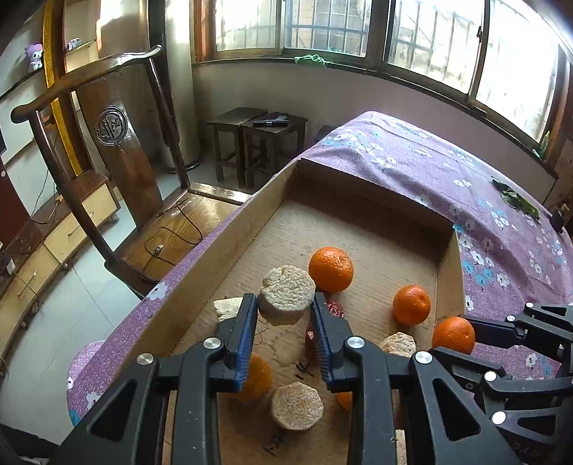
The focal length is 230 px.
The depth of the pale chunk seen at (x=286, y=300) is 10.1 centimeters.
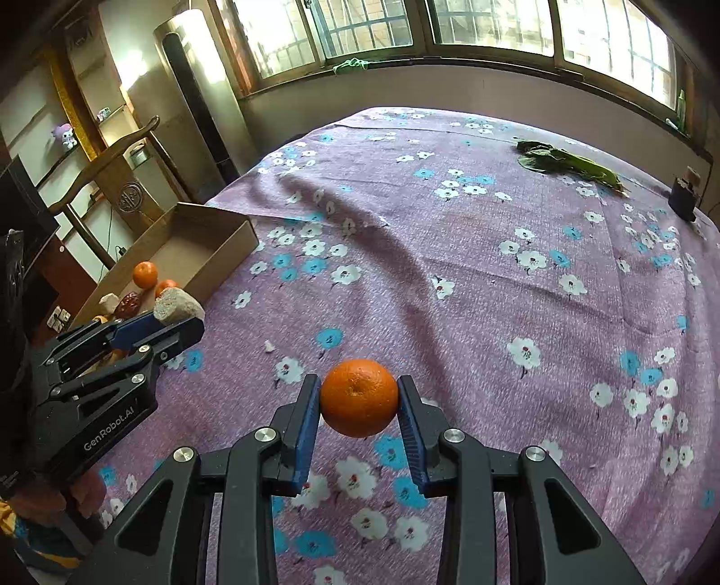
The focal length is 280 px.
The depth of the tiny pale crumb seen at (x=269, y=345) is 20.8 centimeters.
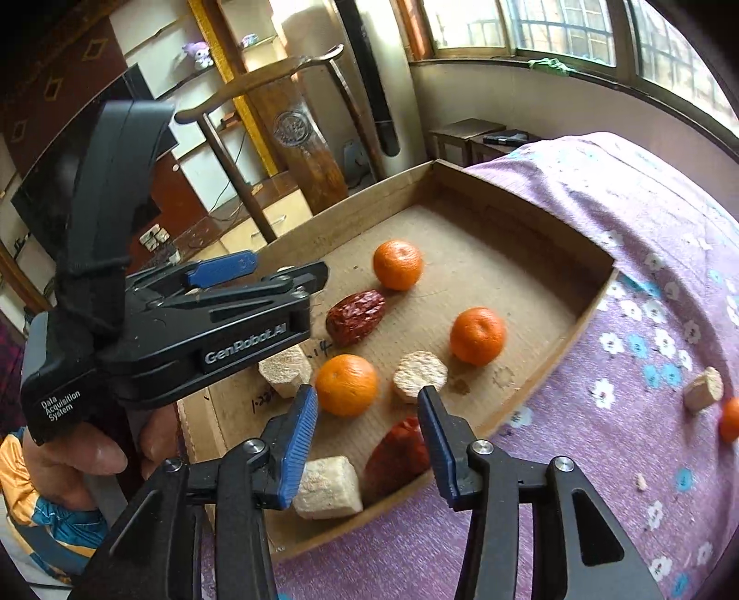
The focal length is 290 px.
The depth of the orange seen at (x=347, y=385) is 14.7 centimeters.
